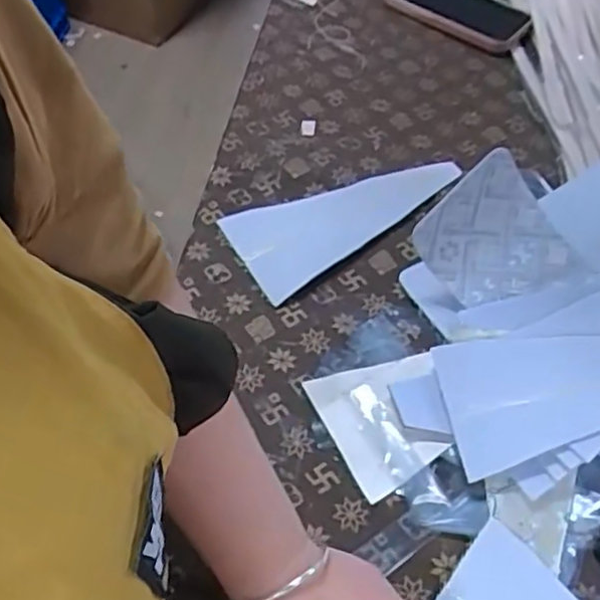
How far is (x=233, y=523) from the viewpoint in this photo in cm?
35.7

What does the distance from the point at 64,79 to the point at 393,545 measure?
359 millimetres

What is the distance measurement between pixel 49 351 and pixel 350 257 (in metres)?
0.437

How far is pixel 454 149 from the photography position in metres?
0.679

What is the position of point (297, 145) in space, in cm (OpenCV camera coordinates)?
(-0.3, -15.2, 68.4)

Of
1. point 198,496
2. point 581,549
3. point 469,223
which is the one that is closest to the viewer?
point 198,496

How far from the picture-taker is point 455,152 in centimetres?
67.7

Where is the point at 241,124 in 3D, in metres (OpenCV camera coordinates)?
(-0.058, -0.173, 0.686)

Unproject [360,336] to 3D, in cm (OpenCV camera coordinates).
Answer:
(5.0, 3.1, 56.0)

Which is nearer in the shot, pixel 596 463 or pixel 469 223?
pixel 596 463

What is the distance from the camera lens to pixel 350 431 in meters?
0.506

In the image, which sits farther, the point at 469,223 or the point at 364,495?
the point at 469,223

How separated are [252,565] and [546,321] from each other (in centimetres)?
29.6

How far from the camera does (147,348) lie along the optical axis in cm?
23.9

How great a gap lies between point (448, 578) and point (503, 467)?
8.6 cm

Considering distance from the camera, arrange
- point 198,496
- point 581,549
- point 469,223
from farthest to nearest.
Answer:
1. point 469,223
2. point 581,549
3. point 198,496

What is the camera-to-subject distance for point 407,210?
2.070 ft

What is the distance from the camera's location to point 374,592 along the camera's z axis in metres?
0.372

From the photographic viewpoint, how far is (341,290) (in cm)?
59.0

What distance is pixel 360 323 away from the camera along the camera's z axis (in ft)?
1.866

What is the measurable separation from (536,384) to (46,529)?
1.304 feet

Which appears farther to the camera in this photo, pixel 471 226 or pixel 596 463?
pixel 471 226

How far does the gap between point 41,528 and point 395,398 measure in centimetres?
37.7
